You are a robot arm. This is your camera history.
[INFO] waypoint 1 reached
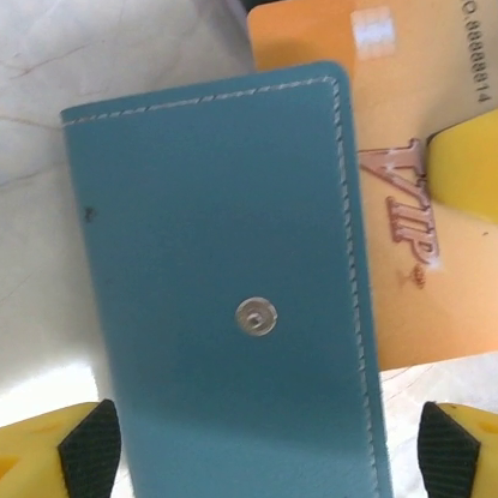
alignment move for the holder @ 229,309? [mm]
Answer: 8 millimeters left, 21 millimeters up
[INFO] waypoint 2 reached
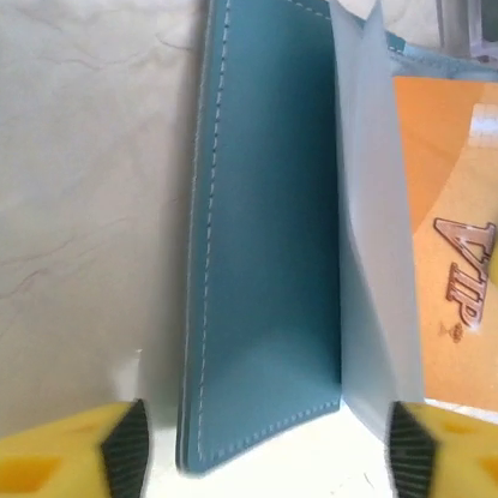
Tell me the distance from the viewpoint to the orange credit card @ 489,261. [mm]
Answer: about 123 millimeters
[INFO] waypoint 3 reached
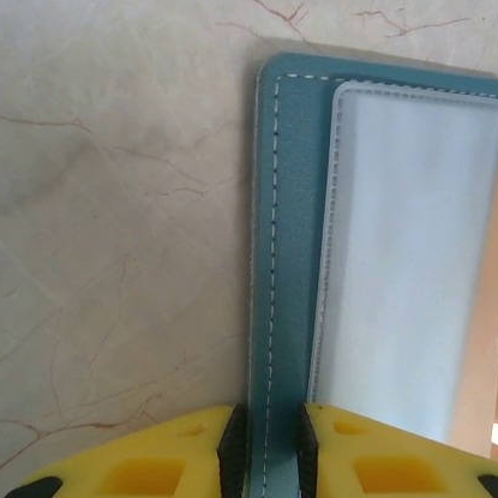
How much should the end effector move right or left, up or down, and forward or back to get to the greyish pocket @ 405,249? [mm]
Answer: 28 millimeters right, 30 millimeters up, 18 millimeters forward
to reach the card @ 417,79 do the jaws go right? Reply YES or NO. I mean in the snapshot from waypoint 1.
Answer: YES
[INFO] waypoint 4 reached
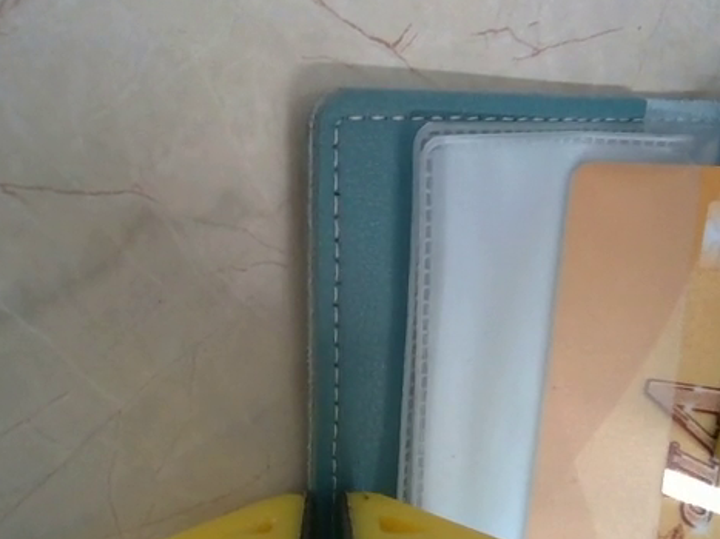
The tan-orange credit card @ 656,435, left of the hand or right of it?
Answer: right
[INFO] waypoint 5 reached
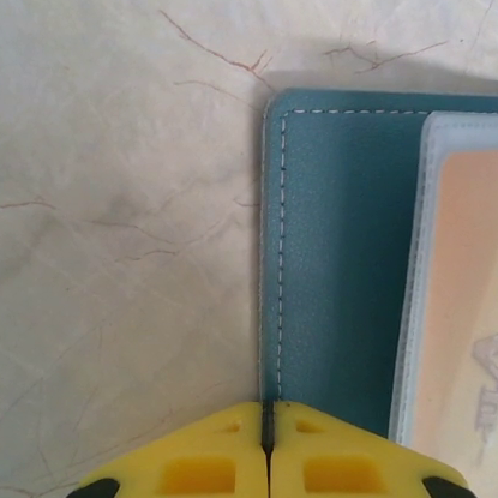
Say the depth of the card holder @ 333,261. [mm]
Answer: about 89 millimeters
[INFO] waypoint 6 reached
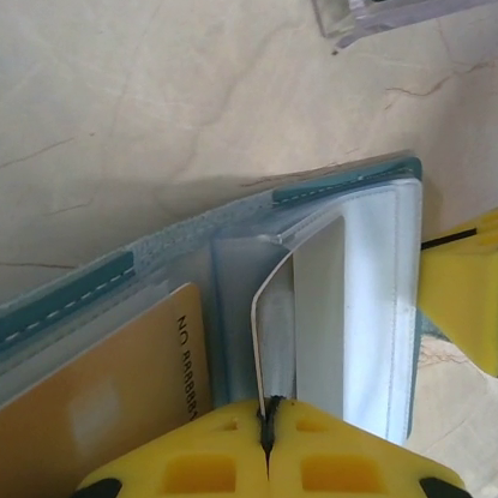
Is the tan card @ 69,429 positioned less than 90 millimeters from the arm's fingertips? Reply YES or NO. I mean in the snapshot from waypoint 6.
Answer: YES
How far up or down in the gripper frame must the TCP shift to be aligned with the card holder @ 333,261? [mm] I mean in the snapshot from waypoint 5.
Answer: 32 millimeters up
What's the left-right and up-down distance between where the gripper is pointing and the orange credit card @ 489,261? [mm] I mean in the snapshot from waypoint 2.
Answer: 58 millimeters right, 16 millimeters up
